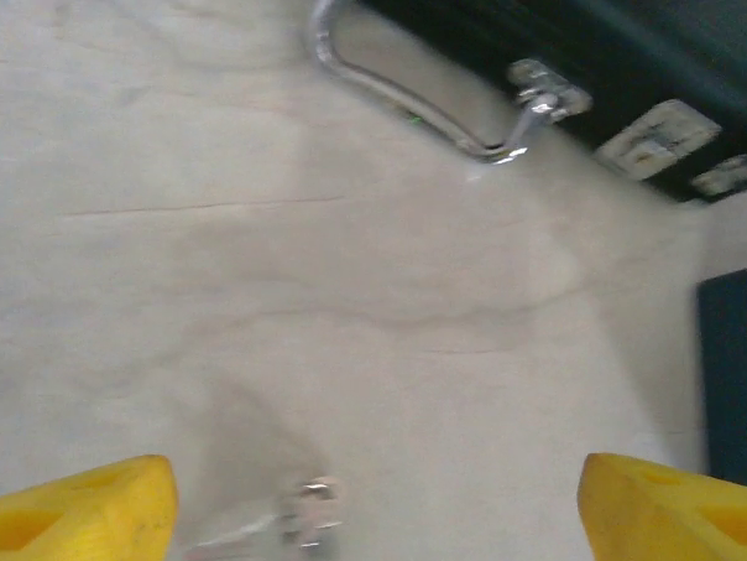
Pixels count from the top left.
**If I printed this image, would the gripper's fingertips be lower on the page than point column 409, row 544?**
No.

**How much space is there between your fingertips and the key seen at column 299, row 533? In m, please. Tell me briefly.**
0.090 m from the fingertips.

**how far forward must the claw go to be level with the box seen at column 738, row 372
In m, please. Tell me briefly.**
Estimated 0.099 m.

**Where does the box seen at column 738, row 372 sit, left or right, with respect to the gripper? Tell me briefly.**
Right for the box seen at column 738, row 372.

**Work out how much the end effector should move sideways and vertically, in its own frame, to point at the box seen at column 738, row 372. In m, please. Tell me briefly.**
You'd move 0.153 m right and 0.044 m down.

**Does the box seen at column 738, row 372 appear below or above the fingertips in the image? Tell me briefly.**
In the image, the box seen at column 738, row 372 is above the fingertips.

